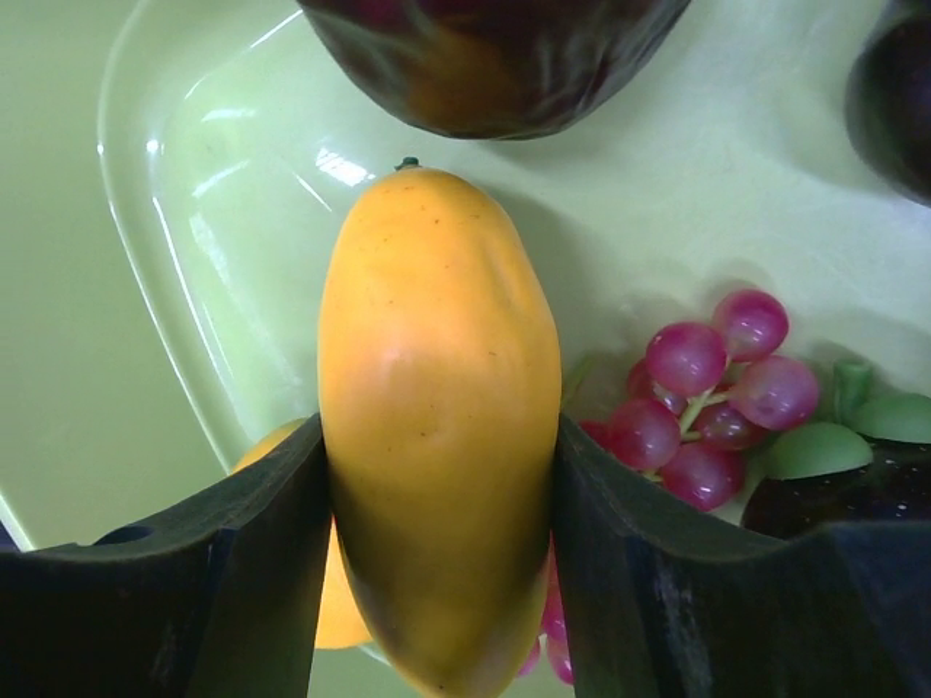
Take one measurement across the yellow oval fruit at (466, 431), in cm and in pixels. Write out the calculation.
Real size ~ 4.8 cm
Endpoints: (323, 431), (556, 431)
Size in the image = 556 - 323 = 233 px
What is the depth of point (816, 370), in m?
0.150
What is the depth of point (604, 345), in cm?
16.9
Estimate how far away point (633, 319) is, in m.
0.163
